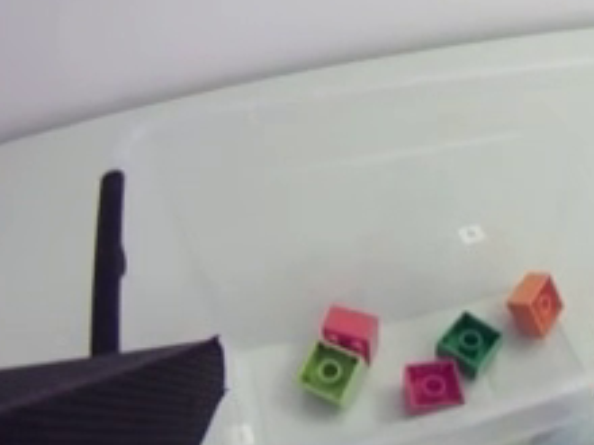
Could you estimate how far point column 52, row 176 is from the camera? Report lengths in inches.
21.9 inches
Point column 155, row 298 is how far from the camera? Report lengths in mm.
275 millimetres
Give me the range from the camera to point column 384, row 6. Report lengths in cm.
61.6 centimetres
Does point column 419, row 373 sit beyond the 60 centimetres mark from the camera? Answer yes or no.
no
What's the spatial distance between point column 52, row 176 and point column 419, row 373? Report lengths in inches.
15.3 inches
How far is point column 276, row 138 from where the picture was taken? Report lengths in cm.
31.1 centimetres
